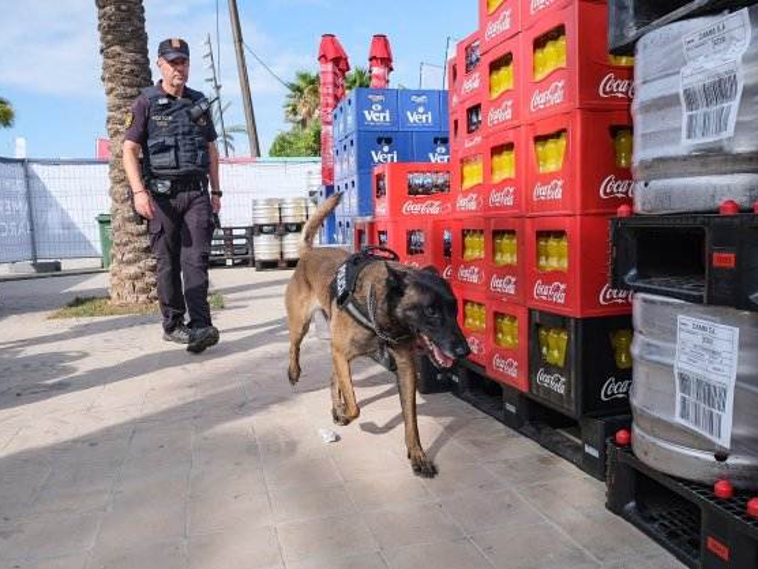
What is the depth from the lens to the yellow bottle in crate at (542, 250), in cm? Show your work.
Edge pixels: (542, 234), (542, 270)
Actual size across the line of sight ≈ 17.5 cm
Size in the image = 270 − 234 = 36 px
Focal length ≈ 610 px
Depth = focal length × actual size ÷ size in the image = 610 × 17.5 ÷ 36 = 296.5 cm
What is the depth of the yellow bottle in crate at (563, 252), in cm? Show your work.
Edge pixels: (563, 233), (563, 271)
Actual size across the line of sight ≈ 17.5 cm
Size in the image = 271 − 233 = 38 px
Depth = focal length × actual size ÷ size in the image = 610 × 17.5 ÷ 38 = 280.9 cm
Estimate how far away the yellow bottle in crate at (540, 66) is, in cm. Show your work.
Edge pixels: (538, 48), (540, 79)
Actual size across the line of sight ≈ 14.9 cm
Size in the image = √((540 − 538)² + (79 − 48)²) = 31 px
Depth = focal length × actual size ÷ size in the image = 610 × 14.9 ÷ 31 = 293.2 cm
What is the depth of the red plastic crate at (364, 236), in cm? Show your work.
Edge pixels: (361, 218), (361, 249)
Actual size across the line of sight ≈ 29.0 cm
Size in the image = 249 − 218 = 31 px
Depth = focal length × actual size ÷ size in the image = 610 × 29.0 ÷ 31 = 570.6 cm
